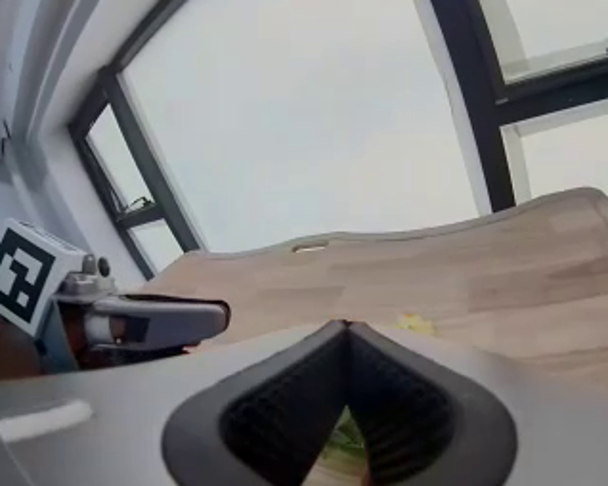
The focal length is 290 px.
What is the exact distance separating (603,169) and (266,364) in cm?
105.6

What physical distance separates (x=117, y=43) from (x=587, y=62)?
1.908m

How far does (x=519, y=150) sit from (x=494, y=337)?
66.1 cm

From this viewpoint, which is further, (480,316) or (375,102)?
(375,102)

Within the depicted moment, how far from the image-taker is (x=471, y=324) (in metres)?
0.356

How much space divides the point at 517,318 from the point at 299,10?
1.026m

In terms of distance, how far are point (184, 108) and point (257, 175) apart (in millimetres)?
502

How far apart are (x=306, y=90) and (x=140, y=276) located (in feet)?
7.075

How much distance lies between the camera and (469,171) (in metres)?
0.808

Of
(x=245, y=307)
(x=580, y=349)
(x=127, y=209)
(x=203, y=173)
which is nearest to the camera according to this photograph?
(x=580, y=349)

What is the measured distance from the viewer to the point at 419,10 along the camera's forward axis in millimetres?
605

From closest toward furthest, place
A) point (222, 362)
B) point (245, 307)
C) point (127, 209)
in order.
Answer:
1. point (222, 362)
2. point (245, 307)
3. point (127, 209)

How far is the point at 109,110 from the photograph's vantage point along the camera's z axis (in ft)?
5.154

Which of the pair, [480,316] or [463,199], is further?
[463,199]

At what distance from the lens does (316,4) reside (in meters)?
0.731

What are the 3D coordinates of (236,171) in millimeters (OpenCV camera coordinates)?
(-323, -326, 1328)

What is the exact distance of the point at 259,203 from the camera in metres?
1.370

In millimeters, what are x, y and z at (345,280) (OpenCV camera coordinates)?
(81, 76, 588)

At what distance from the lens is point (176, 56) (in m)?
1.124

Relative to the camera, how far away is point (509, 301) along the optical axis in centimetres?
34.7

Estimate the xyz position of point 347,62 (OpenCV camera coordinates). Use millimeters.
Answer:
(126, -575, 801)

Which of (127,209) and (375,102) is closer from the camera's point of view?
(375,102)

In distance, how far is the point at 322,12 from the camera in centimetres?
73.9
